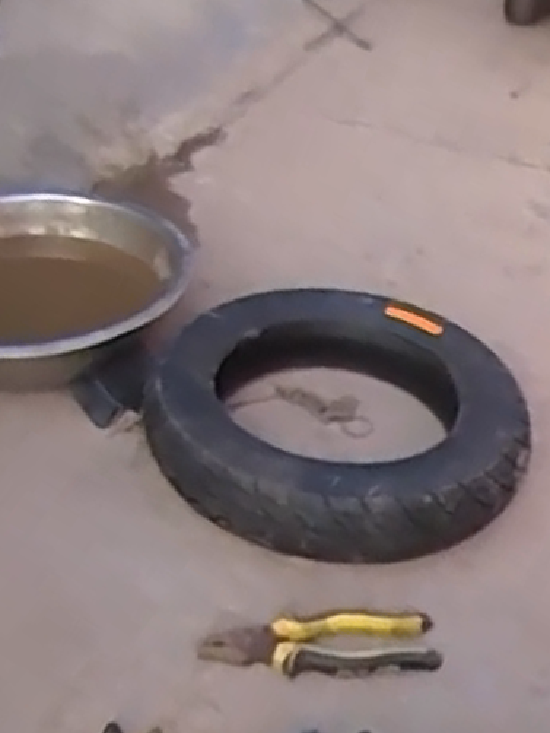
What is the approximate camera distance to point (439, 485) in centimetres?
98.3

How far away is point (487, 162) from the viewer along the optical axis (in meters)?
1.89

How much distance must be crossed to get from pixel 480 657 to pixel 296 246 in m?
0.91

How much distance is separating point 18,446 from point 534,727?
0.56 m

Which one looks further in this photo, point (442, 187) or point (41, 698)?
point (442, 187)

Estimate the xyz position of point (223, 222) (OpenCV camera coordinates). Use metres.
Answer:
(-0.082, -0.233, 1.689)

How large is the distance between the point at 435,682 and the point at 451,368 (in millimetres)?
376

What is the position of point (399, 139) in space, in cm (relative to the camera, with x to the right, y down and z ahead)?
(23.0, -42.1, 193.5)

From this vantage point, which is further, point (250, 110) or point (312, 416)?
point (250, 110)

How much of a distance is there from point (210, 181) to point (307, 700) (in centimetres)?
103.5

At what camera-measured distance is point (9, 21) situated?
193.2cm

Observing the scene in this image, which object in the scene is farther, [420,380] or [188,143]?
[188,143]

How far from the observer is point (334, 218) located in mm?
1766

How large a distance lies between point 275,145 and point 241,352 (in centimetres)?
76.7

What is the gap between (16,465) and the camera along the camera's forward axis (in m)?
1.08

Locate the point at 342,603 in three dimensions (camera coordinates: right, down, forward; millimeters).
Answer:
(57, 203, 945)

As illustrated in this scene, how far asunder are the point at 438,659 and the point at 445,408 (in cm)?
30.1

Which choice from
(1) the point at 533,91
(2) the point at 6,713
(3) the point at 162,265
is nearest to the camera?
(2) the point at 6,713

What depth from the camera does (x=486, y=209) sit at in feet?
5.95

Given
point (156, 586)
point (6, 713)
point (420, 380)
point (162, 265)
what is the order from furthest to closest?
point (162, 265) > point (420, 380) > point (156, 586) > point (6, 713)

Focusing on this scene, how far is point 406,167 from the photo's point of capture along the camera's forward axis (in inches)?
73.84

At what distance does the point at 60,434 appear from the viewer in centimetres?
111.8

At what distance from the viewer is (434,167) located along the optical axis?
1882 millimetres
